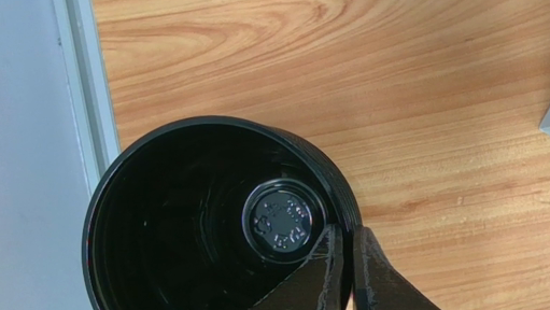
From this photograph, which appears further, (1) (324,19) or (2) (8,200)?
(2) (8,200)

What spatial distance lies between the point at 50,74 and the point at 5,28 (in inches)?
1.53

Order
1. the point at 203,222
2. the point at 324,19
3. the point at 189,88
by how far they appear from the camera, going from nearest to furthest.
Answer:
the point at 203,222
the point at 324,19
the point at 189,88

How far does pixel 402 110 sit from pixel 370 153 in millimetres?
30

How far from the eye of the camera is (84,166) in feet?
1.21

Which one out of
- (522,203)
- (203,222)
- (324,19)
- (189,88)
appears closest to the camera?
(203,222)

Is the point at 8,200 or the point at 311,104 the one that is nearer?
the point at 311,104

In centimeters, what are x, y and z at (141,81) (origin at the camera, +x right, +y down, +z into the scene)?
(-8.0, -4.5, 30.4)

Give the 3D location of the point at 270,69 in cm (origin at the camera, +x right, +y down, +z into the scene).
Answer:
(-0.1, -5.0, 28.1)

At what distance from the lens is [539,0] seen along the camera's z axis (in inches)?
9.36

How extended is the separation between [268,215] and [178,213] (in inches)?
1.77

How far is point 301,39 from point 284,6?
22 millimetres

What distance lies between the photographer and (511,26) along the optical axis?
0.24 m

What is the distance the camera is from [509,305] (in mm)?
239

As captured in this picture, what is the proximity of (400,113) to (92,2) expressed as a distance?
20.4 centimetres

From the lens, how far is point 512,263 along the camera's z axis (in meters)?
0.24

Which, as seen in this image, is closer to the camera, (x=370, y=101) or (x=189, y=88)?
(x=370, y=101)

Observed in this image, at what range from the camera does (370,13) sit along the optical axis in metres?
0.26

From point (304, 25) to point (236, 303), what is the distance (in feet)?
0.53

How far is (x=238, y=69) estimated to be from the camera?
0.939ft

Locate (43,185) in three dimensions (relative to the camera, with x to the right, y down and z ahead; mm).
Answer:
(-148, 21, 328)

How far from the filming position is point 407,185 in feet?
0.84

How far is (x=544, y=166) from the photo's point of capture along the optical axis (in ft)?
0.77
